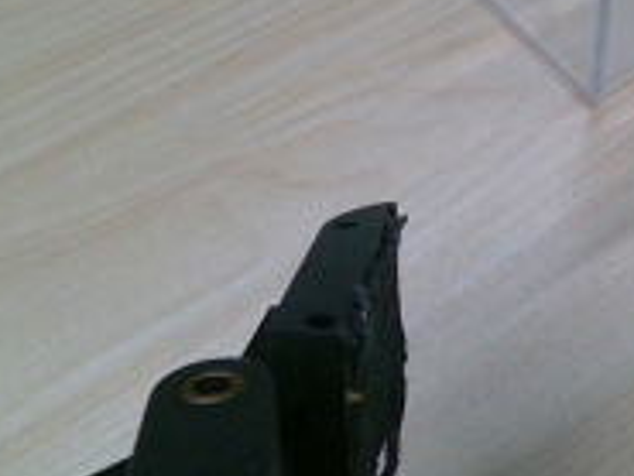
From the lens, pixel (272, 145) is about 0.188 meters away.
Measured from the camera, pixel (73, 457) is 0.159 meters away.
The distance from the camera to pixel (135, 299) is 0.175 meters.
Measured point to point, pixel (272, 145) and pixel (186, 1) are 0.061 meters apart.
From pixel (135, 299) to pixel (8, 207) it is 0.047 meters.
